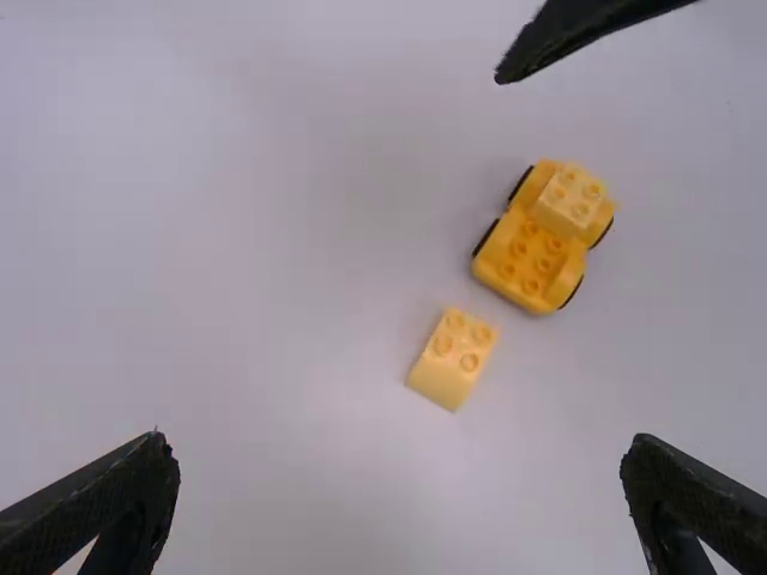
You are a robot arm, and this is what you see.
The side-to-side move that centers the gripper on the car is 0.088 m right.
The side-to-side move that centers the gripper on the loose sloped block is 0.030 m right.
